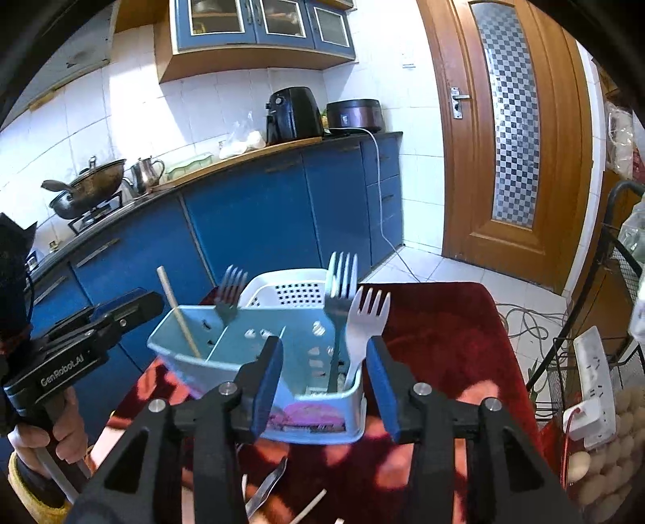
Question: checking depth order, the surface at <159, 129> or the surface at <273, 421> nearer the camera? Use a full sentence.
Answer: Of the surface at <159, 129> and the surface at <273, 421>, the lower depth value goes to the surface at <273, 421>.

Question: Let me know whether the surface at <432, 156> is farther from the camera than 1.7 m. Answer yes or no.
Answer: No

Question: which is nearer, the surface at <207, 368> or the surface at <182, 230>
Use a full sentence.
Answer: In the comparison between the surface at <207, 368> and the surface at <182, 230>, the closer to the camera is the surface at <207, 368>.

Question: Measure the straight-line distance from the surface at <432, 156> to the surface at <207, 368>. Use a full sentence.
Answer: The estimated distance from the surface at <207, 368> to the surface at <432, 156> is 1.476 m.

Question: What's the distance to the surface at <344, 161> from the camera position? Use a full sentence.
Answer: The image puts the surface at <344, 161> at a depth of 1.005 m.

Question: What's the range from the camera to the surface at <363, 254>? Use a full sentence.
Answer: From where the picture was taken, the surface at <363, 254> is about 1.327 m away.

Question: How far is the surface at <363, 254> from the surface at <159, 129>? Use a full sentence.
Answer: From the surface at <363, 254> to the surface at <159, 129> it is 1.235 m.

